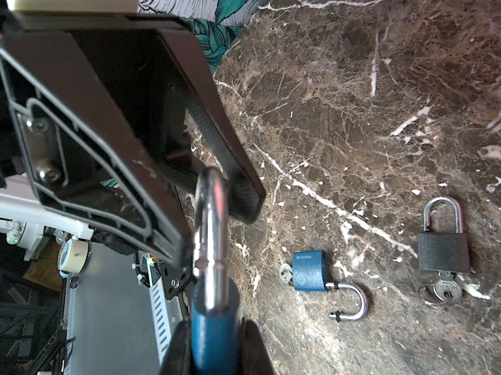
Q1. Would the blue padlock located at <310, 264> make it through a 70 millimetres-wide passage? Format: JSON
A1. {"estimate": true}

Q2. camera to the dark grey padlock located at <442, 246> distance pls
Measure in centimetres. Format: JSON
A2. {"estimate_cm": 21.5}

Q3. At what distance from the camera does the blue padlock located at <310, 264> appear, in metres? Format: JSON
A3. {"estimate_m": 0.287}

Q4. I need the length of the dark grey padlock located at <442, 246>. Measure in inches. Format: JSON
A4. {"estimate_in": 2.3}

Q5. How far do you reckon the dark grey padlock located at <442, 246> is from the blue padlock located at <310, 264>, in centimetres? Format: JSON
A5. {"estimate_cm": 11.1}

